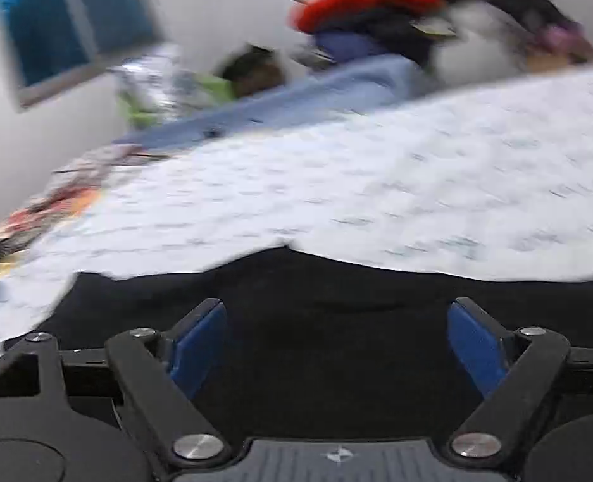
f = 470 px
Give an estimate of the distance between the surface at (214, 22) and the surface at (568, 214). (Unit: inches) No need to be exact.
The distance separating the surface at (214, 22) and the surface at (568, 214) is roughly 124in.
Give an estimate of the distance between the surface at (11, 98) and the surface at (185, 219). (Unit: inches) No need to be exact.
The distance separating the surface at (11, 98) and the surface at (185, 219) is roughly 81in.
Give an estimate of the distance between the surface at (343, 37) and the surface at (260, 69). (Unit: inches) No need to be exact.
The distance separating the surface at (343, 37) and the surface at (260, 69) is roughly 43in.
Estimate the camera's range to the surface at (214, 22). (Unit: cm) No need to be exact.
The distance from the camera to the surface at (214, 22) is 298cm.
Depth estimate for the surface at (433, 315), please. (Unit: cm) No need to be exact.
The camera is separated from the surface at (433, 315) by 27cm.
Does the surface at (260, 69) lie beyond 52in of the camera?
Yes.
